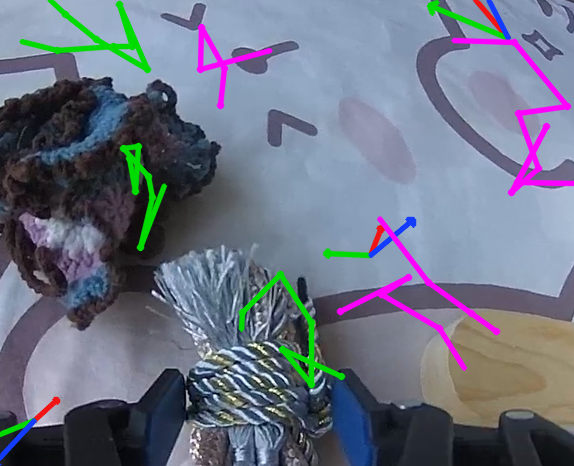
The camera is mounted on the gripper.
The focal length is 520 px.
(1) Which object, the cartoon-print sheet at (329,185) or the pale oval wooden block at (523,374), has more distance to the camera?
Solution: the cartoon-print sheet
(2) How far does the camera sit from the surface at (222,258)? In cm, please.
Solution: 15.7 centimetres
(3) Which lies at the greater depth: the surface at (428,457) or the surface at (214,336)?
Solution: the surface at (214,336)
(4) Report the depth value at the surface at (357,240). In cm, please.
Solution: 21.3 centimetres
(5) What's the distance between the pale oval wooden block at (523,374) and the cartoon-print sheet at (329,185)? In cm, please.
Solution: 11.2 centimetres
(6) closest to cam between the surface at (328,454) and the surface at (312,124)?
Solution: the surface at (328,454)
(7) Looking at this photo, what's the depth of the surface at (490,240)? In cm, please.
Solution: 22.8 centimetres
